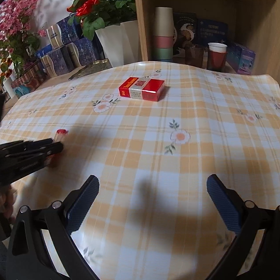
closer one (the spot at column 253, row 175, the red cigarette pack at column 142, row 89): the spot at column 253, row 175
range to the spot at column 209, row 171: 0.158 meters
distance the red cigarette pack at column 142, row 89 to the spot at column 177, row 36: 0.395 meters
